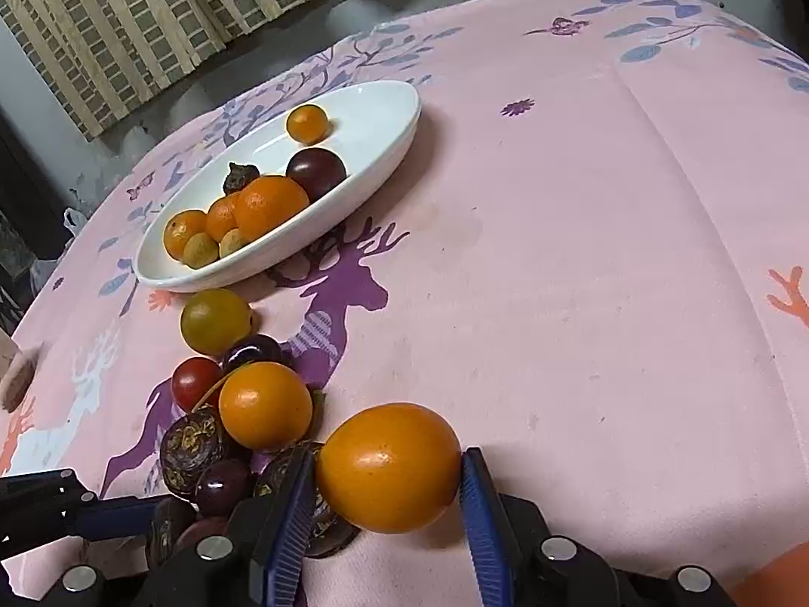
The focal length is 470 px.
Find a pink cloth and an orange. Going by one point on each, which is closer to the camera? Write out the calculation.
Pink cloth: at (613, 168), depth ≈ 20.5 cm
Orange: at (392, 464), depth ≈ 11.2 cm
Compare the depths: 11.2 < 20.5
Closer: orange
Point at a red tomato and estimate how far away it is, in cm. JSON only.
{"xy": [195, 376], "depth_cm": 21.5}
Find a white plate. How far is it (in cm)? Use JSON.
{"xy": [375, 117], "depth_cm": 35.9}
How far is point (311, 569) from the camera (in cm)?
15.0
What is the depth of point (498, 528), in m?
0.085
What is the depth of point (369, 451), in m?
0.114
